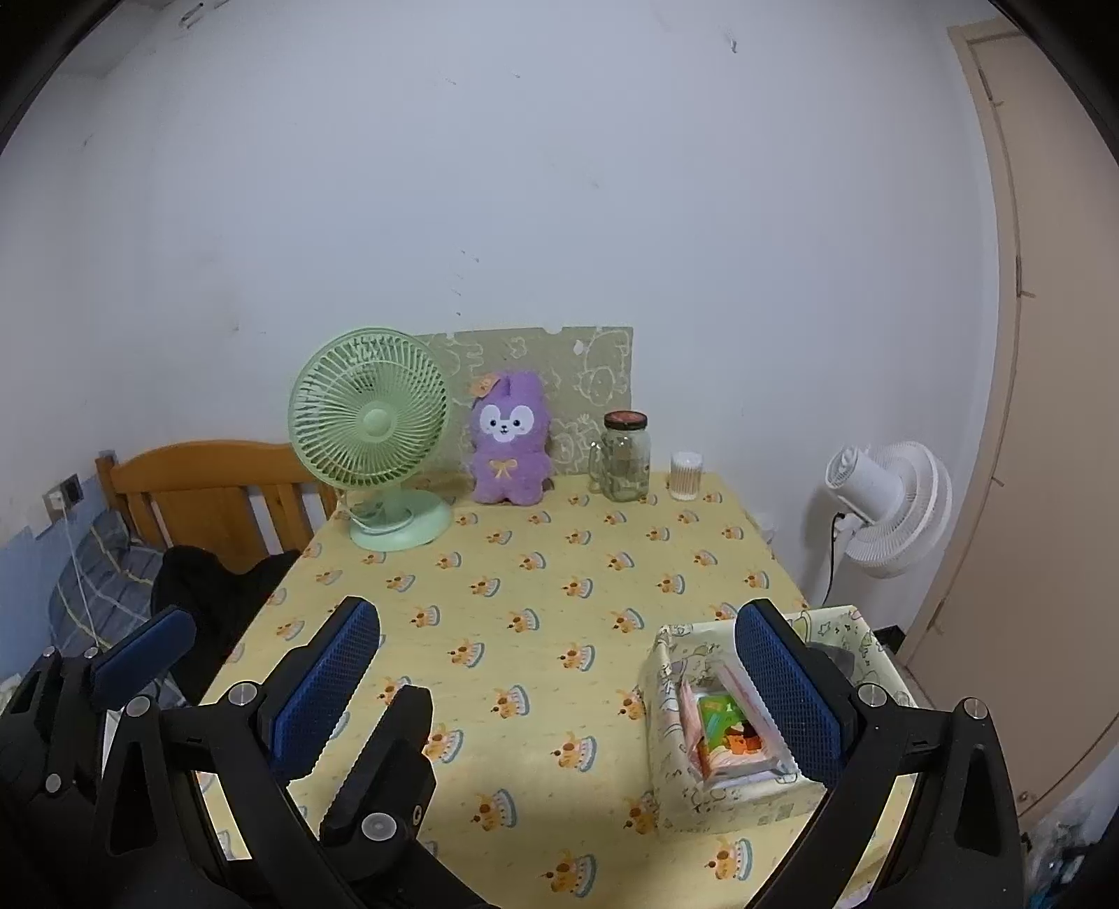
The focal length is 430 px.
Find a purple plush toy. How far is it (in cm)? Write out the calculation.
Position in the image: (508, 448)
Edge pixels: (509, 373), (511, 503)
Apparent span = √((511 - 509)² + (503 - 373)²) = 130 px
Real span ≈ 22.2 cm
Distance from the camera = focal length · real span / apparent span = 430 · 22.2 / 130 = 73.4 cm
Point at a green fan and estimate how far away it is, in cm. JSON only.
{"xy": [371, 434], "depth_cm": 48.5}
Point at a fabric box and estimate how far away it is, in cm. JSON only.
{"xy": [728, 735], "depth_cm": 26.2}
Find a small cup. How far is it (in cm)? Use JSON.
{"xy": [686, 476], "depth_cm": 69.8}
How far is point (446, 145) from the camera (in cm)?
56.0
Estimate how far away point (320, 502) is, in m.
0.826
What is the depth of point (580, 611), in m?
0.481
